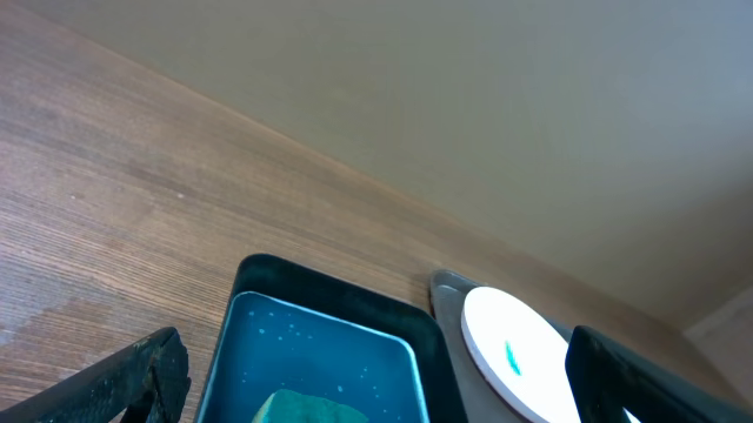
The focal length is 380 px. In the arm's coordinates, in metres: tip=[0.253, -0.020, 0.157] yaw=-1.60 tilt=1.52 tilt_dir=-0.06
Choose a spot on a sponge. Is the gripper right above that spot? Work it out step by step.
Sponge: at (291, 403)
Where the gripper would land: below the image
Offset right in the image: about 0.025 m
Offset up in the image: about 0.073 m
Image right, in the arm's axes = (cos(yaw), sin(yaw)) = (cos(-1.60), sin(-1.60)) = (-0.029, -1.000)
Image up, in the arm's axes = (-sin(yaw), cos(yaw)) = (1.000, -0.029)
Move = offset right * image right + offset up * image up = 0.025 * (-0.029, -1.000) + 0.073 * (1.000, -0.029) = (0.072, -0.027) m
Goal = tip + move = (0.253, -0.020) + (0.072, -0.027) = (0.325, -0.047) m
Distance to move = sqrt(0.072^2 + (-0.027)^2) = 0.077 m
Lined up (within 0.02 m)? 0.077 >= 0.02, so no
